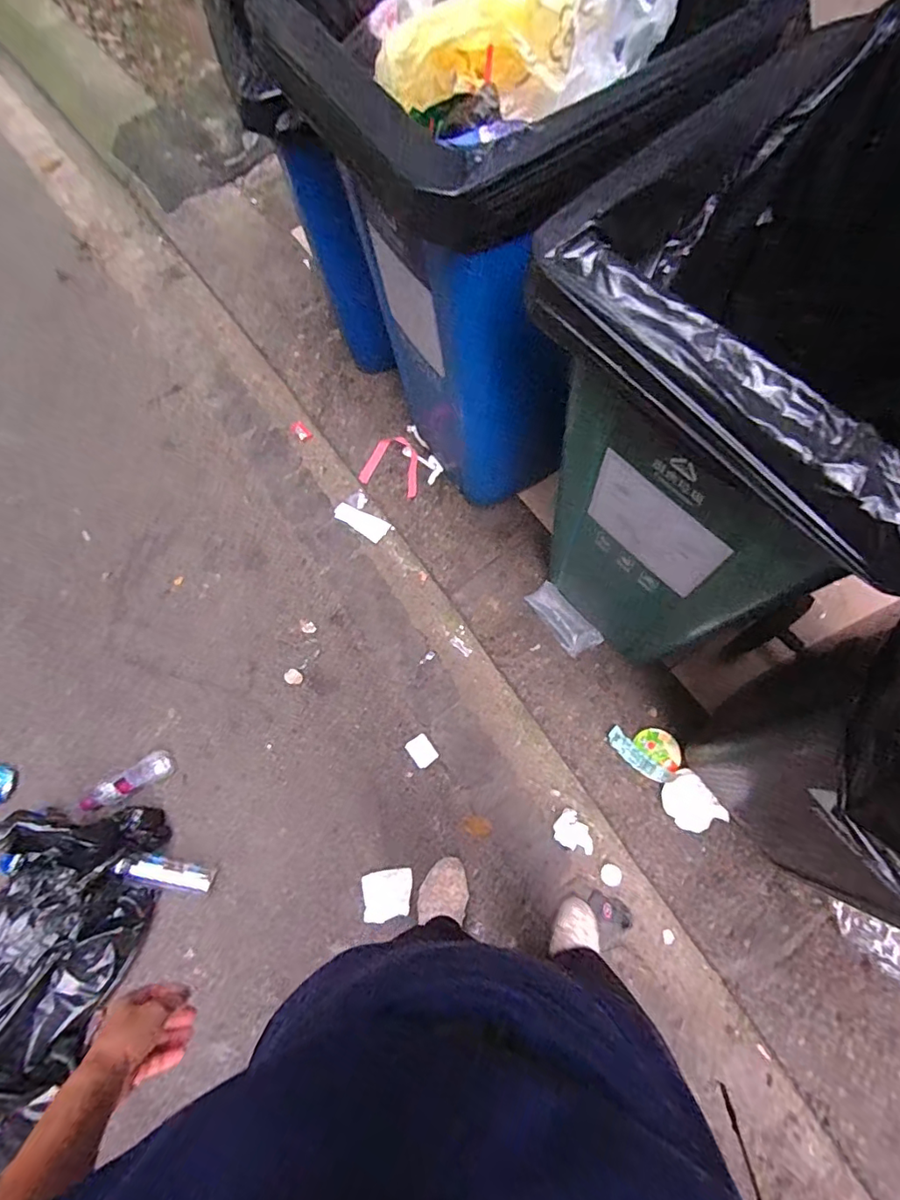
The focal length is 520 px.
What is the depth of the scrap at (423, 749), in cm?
125.4
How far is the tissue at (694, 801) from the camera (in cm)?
109.1
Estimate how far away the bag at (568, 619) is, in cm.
124.3
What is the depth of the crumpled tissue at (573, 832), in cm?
116.3
